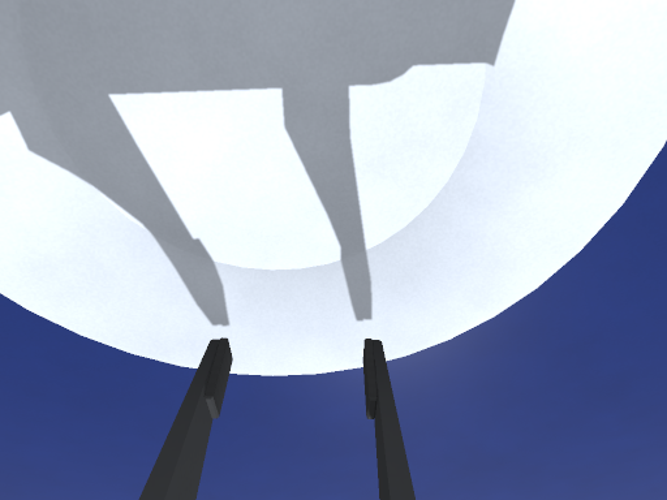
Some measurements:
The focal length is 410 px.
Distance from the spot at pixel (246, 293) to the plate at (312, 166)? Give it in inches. 1.7 inches.
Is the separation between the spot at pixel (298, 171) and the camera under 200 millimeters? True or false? True.
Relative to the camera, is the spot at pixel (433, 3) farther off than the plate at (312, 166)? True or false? False.
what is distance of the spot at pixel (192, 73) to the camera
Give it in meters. 0.082 meters.
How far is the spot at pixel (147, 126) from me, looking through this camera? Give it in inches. 3.5 inches.
